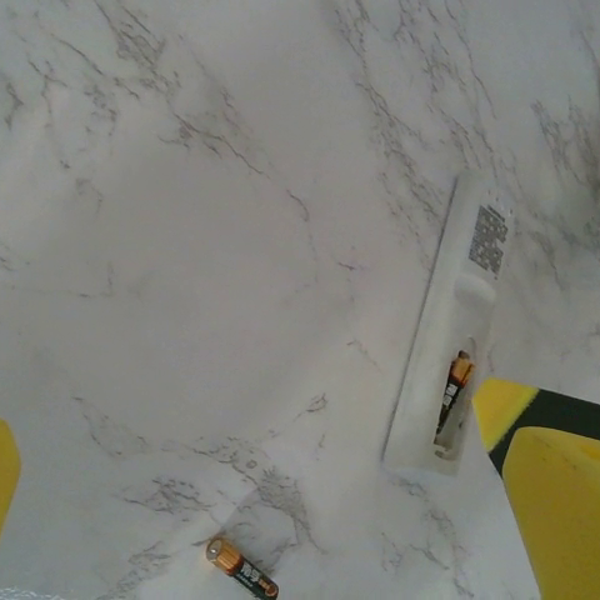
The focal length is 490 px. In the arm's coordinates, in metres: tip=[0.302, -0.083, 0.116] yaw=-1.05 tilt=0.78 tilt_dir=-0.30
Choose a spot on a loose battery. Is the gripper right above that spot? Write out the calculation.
Loose battery: at (240, 569)
Going straight down, the gripper lands at: (97, 371)
Gap right in the image ≈ 0.059 m
Gap up in the image ≈ -0.089 m
Image right, in the arm's axes = (cos(yaw), sin(yaw)) = (cos(-1.05), sin(-1.05)) = (0.498, -0.867)
Image up, in the arm's axes = (-sin(yaw), cos(yaw)) = (0.867, 0.498)
Move = gap right · image right + gap up · image up = 0.059 · (0.498, -0.867) + (-0.089) · (0.867, 0.498) = (-0.048, -0.095) m
Goal = tip + move = (0.302, -0.083) + (-0.048, -0.095) = (0.254, -0.178) m
Distance to move = √((-0.048)² + (-0.095)²) = 0.106 m
Lined up (within 0.02 m)? 0.106 ≥ 0.02, so no
